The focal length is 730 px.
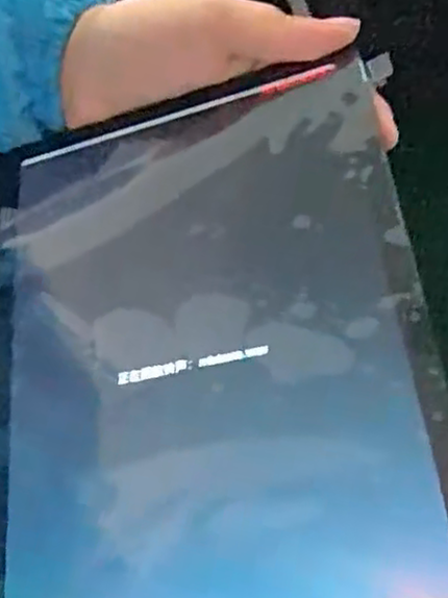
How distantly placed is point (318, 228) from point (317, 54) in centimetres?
7.8

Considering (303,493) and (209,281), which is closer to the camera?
(303,493)

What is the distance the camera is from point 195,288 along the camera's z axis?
256 mm

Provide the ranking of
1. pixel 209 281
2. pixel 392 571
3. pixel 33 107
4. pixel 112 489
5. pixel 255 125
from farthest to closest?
pixel 33 107
pixel 255 125
pixel 209 281
pixel 112 489
pixel 392 571

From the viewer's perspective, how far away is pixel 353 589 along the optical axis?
19.7 centimetres

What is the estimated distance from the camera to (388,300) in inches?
9.23

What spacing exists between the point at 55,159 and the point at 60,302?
0.235ft

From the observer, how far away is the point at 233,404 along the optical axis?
0.233m

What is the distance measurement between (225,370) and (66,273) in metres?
0.079

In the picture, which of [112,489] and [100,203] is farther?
[100,203]

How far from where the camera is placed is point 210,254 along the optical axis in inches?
10.32

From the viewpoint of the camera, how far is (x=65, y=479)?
238mm

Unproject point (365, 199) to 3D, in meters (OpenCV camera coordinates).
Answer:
(0.047, -0.033, 0.254)

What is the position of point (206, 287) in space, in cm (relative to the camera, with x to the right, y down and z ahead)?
(-0.6, -0.4, 25.6)

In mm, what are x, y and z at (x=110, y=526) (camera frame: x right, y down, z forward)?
(-36, 73, 227)

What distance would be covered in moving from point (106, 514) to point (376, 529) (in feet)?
0.277

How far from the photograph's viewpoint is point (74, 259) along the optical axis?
10.98 inches

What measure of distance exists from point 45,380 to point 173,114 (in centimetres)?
12.1

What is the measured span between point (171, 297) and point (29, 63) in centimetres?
12.7

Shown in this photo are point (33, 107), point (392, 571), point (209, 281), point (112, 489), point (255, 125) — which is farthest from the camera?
point (33, 107)

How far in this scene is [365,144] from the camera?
0.265m

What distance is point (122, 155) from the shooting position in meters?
0.300
